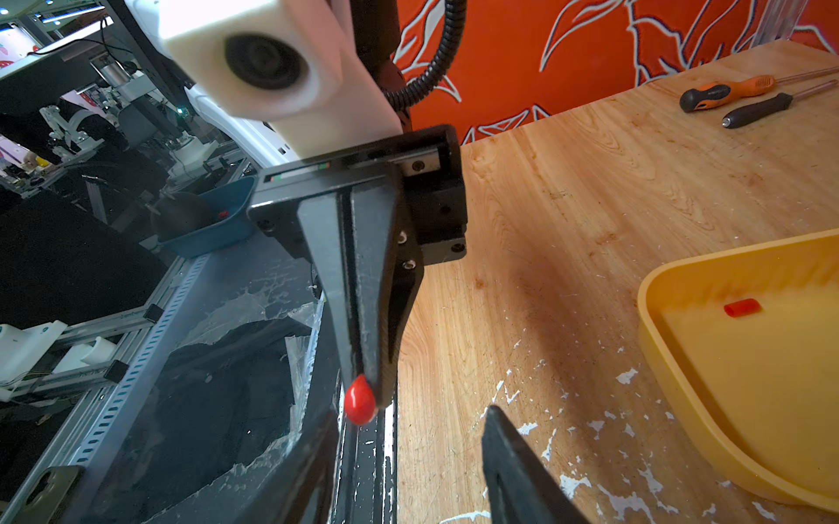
How wide must the gripper open to fit around the sleeve at (359, 405) (cm)? Return JSON.
=> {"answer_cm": 1.0}
